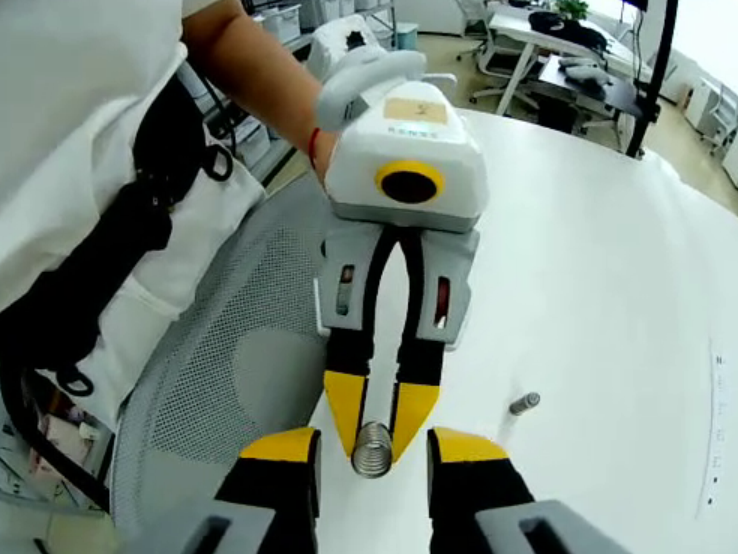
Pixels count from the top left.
Measured in 3D, the distance from the spot at pixel (x=486, y=183) to the spot at pixel (x=582, y=494) is 35 cm.
The distance between the lens and the spot at pixel (x=486, y=183) is 13 cm.
The spot at pixel (x=209, y=352) and the spot at pixel (x=308, y=461) are 25 cm apart.
